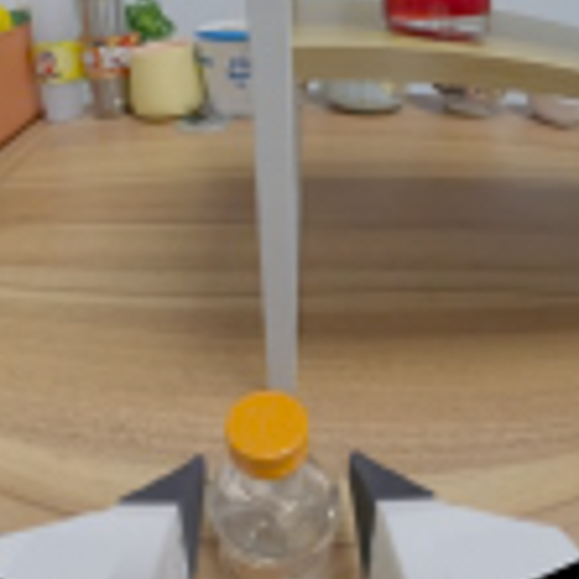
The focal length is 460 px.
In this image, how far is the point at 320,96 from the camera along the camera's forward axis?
57.4cm

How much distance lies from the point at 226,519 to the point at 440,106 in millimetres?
582

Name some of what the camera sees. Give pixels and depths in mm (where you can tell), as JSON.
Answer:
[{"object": "orange cap", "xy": [268, 440], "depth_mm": 92}, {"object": "wooden counter", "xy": [75, 336], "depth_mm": 245}, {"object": "white pole", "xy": [273, 49], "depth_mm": 112}, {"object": "wooden shelf", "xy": [545, 49]}, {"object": "yellow mug", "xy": [164, 80], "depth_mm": 485}]

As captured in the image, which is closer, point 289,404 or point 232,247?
point 289,404

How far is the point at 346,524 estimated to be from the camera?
16.7cm

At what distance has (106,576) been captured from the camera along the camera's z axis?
66 mm

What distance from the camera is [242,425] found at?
95mm

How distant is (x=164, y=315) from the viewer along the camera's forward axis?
261 millimetres

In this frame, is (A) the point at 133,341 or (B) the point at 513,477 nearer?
(B) the point at 513,477

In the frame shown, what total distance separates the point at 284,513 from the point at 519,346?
0.611 feet

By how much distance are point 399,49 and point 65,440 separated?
0.213 m

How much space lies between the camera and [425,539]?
0.079 meters

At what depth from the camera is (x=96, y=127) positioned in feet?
1.690

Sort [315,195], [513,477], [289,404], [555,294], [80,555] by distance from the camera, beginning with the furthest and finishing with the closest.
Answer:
[315,195] > [555,294] > [513,477] > [289,404] > [80,555]

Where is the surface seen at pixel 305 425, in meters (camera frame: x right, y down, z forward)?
(0.004, 0.029, 0.095)

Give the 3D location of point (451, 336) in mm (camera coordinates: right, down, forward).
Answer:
(91, 28, 245)

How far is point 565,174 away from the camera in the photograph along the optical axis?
0.406 m

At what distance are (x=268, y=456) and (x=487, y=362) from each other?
0.587 feet
